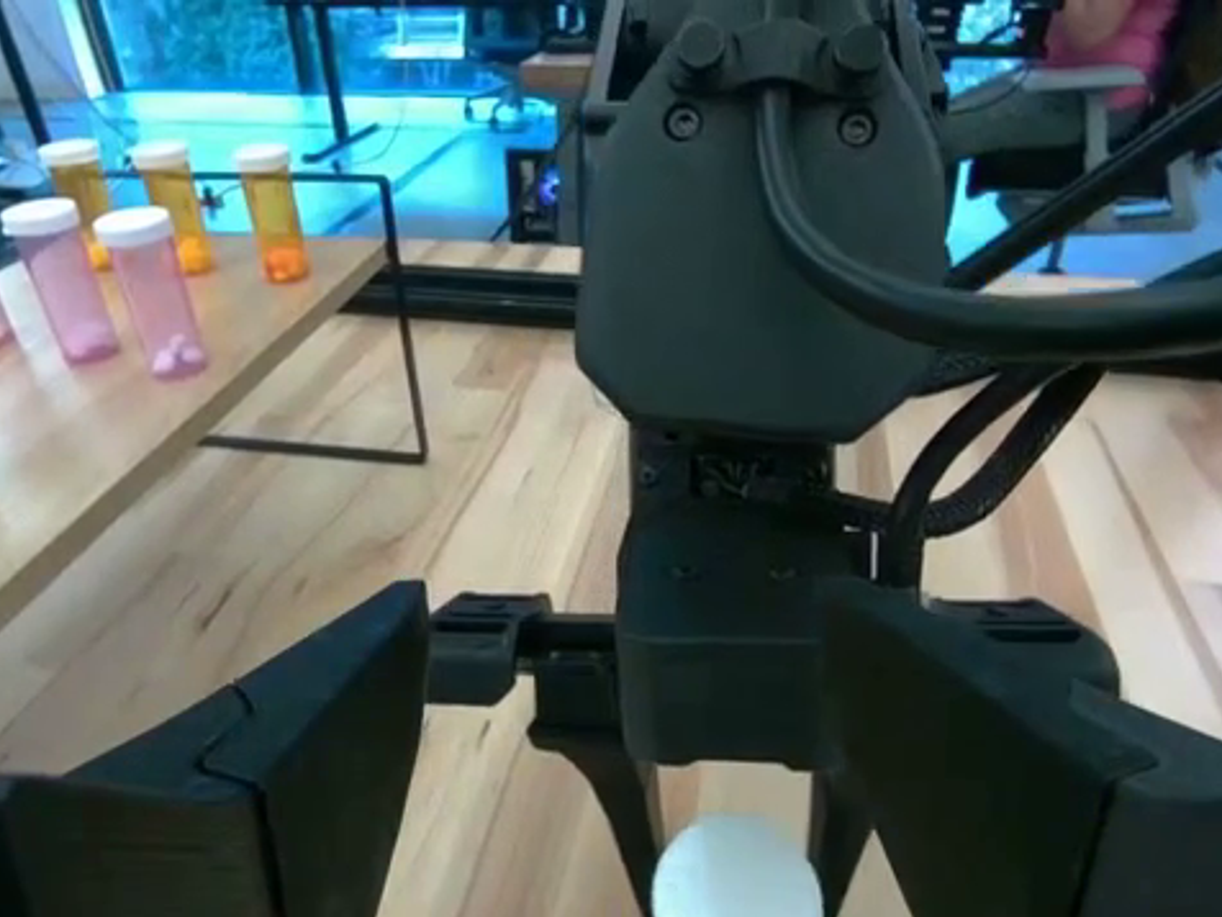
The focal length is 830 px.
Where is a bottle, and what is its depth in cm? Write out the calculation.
Location: (39, 222)
Opposite edges: (35, 201), (84, 361)
Apparent size = √((84 - 35)² + (361 - 201)²) = 167 px
True size ≈ 6.3 cm
Distance = focal length × true size / apparent size = 830 × 6.3 / 167 = 31.3 cm
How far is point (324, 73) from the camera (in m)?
4.101
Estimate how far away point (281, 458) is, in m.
0.552
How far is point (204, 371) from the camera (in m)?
0.334
